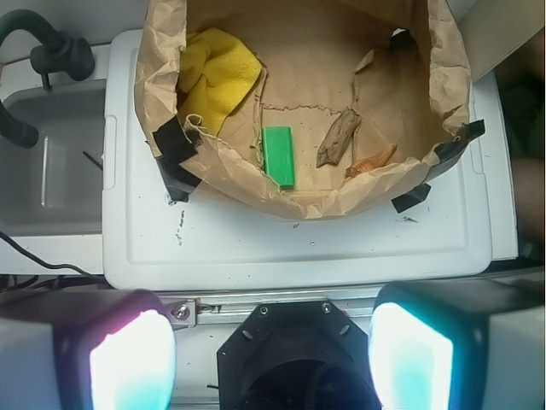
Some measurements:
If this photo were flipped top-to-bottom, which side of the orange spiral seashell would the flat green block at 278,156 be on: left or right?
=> left
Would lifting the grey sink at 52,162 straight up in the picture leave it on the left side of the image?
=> yes
